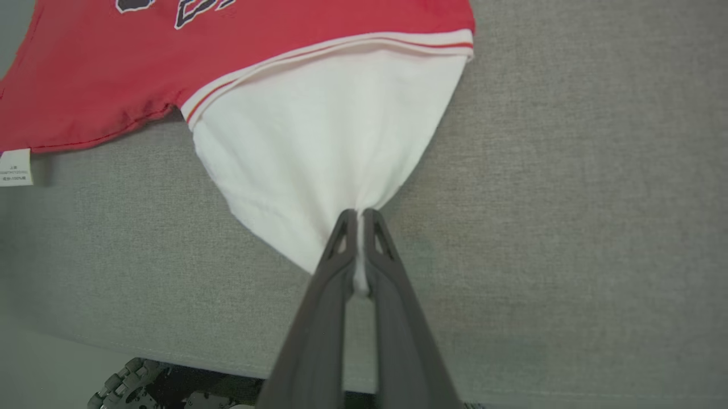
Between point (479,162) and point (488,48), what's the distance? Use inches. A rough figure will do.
3 inches
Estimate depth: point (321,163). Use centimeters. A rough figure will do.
14 centimeters
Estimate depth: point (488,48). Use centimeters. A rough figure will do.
16 centimeters
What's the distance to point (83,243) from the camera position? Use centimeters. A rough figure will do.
22 centimeters
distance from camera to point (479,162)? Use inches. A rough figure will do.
6 inches
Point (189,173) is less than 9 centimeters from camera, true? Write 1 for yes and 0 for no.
0
